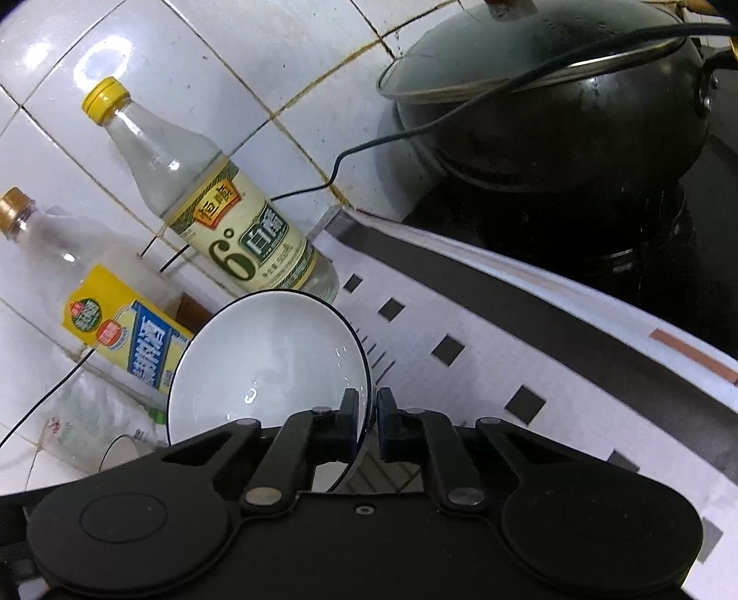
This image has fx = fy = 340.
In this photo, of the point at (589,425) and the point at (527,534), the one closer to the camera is the point at (527,534).
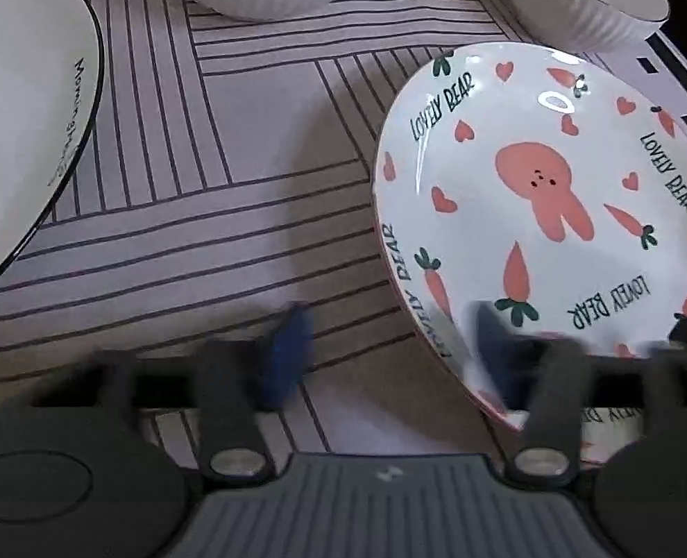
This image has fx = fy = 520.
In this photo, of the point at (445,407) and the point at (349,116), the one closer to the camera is the point at (445,407).
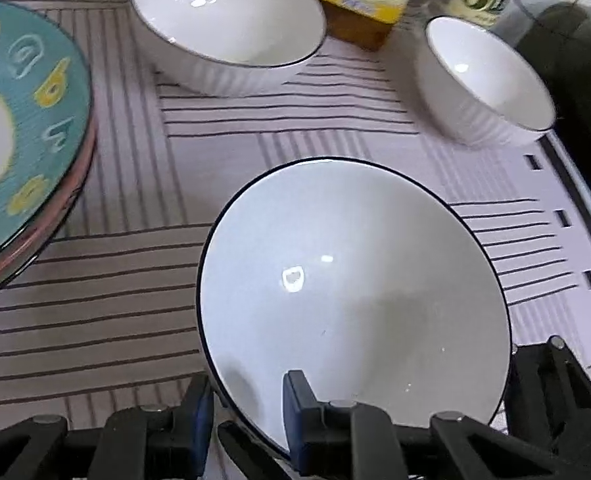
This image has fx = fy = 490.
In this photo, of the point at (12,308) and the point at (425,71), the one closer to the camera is the point at (12,308).
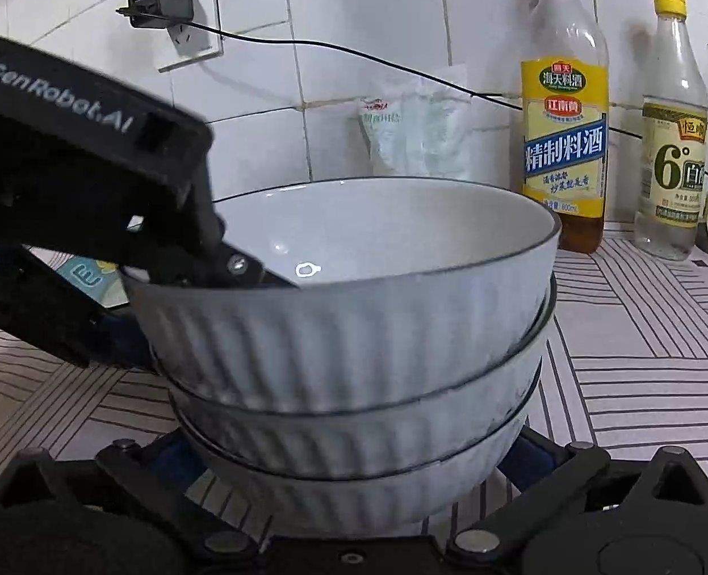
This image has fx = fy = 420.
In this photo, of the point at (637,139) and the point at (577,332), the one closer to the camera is the point at (577,332).
